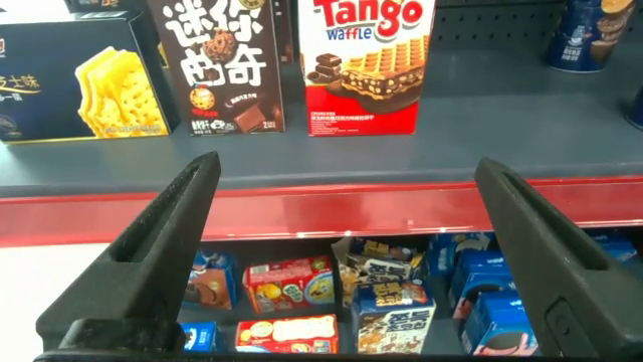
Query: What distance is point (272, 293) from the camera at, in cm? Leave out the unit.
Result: 57
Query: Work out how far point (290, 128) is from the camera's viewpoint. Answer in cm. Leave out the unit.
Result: 32
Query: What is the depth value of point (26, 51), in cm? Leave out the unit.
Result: 26
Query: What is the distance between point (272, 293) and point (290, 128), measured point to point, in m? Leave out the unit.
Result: 0.35
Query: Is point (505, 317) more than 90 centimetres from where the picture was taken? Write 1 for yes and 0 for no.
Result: 0
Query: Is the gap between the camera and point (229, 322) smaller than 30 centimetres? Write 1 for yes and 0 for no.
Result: 0
